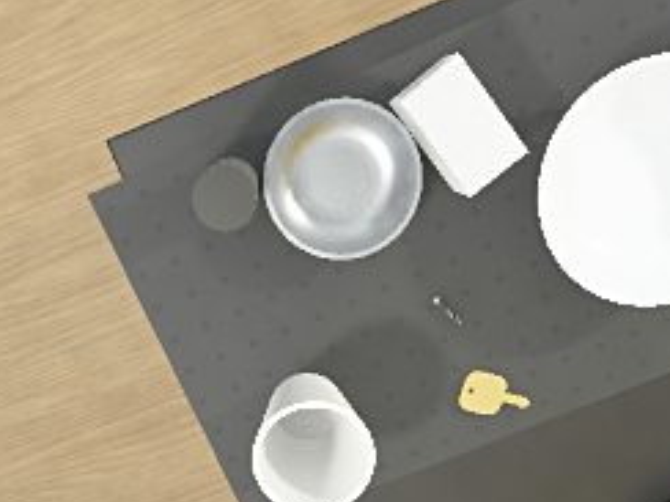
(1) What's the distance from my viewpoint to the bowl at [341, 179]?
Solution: Roughly 0.467 m.
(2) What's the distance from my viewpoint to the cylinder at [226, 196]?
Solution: Roughly 0.379 m.
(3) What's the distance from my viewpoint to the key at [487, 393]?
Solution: Roughly 0.497 m.
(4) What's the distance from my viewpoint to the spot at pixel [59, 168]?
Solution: Roughly 1.135 m.
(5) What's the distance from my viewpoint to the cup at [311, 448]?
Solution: Roughly 0.481 m.
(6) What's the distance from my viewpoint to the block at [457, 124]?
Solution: Roughly 0.430 m.
